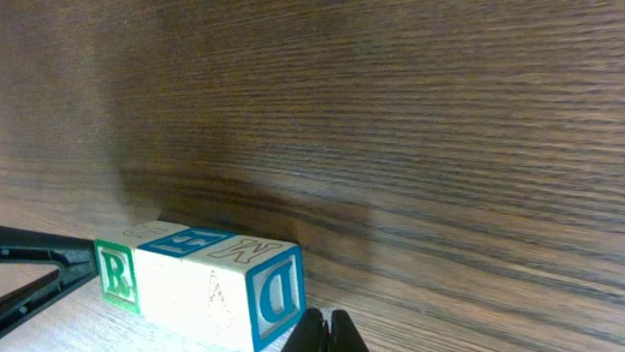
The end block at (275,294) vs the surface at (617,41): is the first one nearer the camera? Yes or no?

no

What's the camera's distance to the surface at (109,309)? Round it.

24 cm

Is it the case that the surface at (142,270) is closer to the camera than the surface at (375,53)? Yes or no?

no

